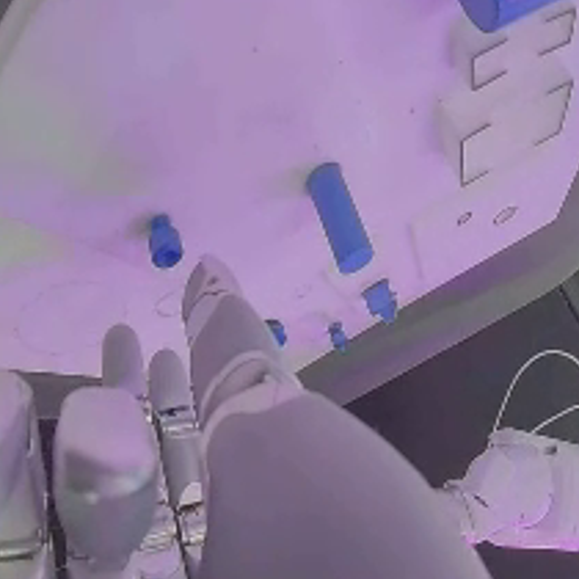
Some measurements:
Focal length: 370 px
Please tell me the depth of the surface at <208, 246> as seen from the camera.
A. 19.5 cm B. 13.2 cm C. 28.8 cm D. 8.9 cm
A
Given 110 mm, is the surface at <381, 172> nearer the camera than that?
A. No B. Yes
A
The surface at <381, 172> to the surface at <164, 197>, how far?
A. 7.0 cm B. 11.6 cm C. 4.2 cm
B
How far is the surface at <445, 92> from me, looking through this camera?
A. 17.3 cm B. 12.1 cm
A
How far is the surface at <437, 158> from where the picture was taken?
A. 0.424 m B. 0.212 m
B
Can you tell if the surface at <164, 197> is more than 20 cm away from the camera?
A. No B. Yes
A
